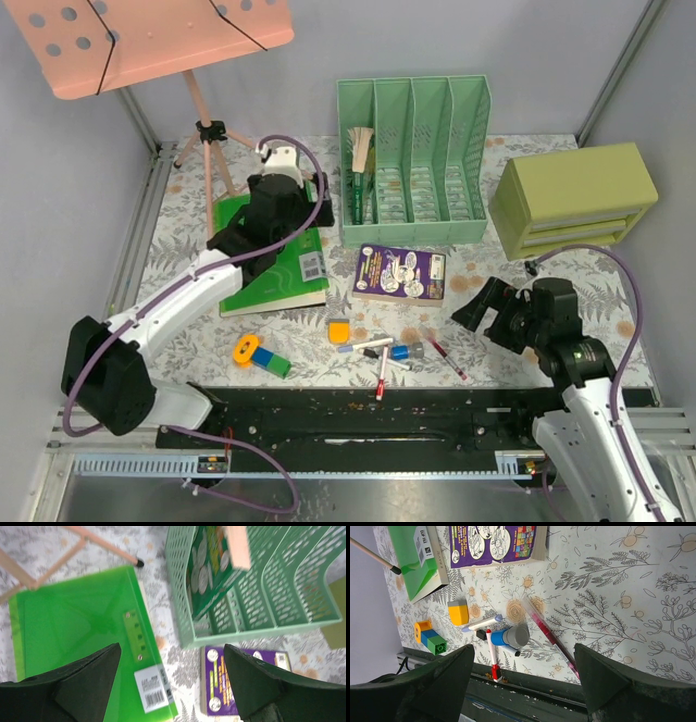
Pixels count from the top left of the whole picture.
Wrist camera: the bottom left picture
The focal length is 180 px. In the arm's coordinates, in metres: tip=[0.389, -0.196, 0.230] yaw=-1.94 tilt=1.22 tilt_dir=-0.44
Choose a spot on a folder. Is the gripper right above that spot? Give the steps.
Folder: pixel (77, 628)
Where the gripper would land: (153, 668)
Offset right in the image ≈ -0.147 m
Offset up in the image ≈ 0.075 m
Image right, in the arm's axes = (cos(yaw), sin(yaw)) = (cos(-1.94), sin(-1.94)) = (-0.361, -0.933)
Image up, in the arm's axes = (-sin(yaw), cos(yaw)) = (0.933, -0.361)
Move = offset right × image right + offset up × image up = -0.147 × (-0.361, -0.933) + 0.075 × (0.933, -0.361) = (0.123, 0.110) m
Target = tip + move = (0.389, -0.196) + (0.123, 0.110) = (0.512, -0.086) m
Length of the move = √(0.123² + 0.110²) = 0.165 m
Lined up (within 0.02 m)? 0.165 ≥ 0.02, so no
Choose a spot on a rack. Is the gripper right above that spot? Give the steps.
Rack: pixel (285, 587)
Where the gripper would land: (153, 668)
Offset right in the image ≈ 0.282 m
Offset up in the image ≈ 0.177 m
Image right, in the arm's axes = (cos(yaw), sin(yaw)) = (cos(-1.94), sin(-1.94)) = (-0.361, -0.933)
Image up, in the arm's axes = (-sin(yaw), cos(yaw)) = (0.933, -0.361)
Move = offset right × image right + offset up × image up = 0.282 × (-0.361, -0.933) + 0.177 × (0.933, -0.361) = (0.063, -0.327) m
Target = tip + move = (0.389, -0.196) + (0.063, -0.327) = (0.452, -0.523) m
Length of the move = √(0.063² + (-0.327)²) = 0.333 m
Lined up (within 0.02 m)? 0.333 ≥ 0.02, so no
